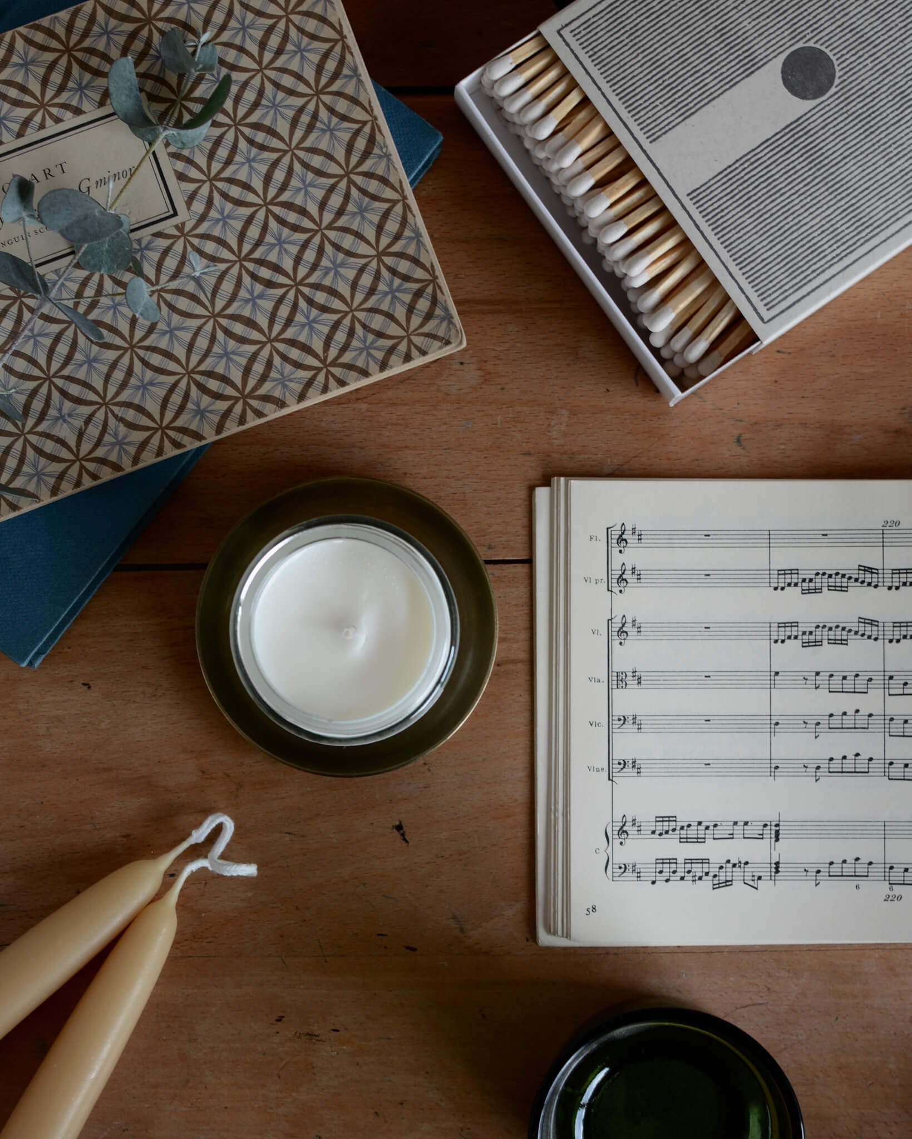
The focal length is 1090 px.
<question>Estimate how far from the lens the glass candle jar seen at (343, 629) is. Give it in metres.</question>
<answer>0.309 m</answer>
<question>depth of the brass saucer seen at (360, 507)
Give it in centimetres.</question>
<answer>32.8 cm</answer>
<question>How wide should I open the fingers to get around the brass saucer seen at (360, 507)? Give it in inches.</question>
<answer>3.5 in</answer>
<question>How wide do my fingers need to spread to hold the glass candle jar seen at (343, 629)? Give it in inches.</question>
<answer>2.6 in</answer>
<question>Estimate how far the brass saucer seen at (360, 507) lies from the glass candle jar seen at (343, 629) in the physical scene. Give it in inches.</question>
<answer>1.6 in</answer>
